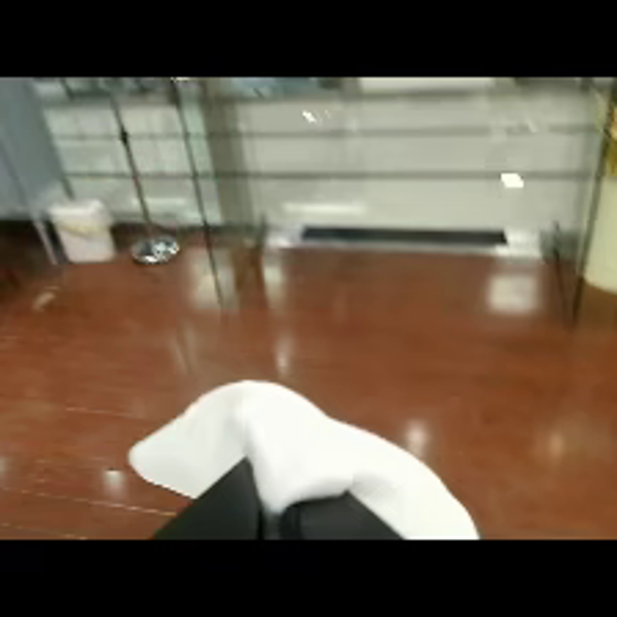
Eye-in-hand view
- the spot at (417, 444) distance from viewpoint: 942 millimetres
